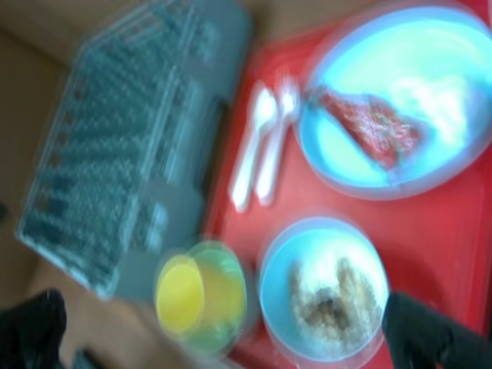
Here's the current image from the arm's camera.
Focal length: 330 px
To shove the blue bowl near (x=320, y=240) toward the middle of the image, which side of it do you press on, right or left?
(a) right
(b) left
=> (a)
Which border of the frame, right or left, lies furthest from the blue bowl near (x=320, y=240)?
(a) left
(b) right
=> (a)
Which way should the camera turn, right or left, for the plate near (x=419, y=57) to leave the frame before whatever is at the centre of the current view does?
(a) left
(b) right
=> (a)
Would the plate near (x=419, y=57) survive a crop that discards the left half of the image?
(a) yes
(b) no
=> (a)
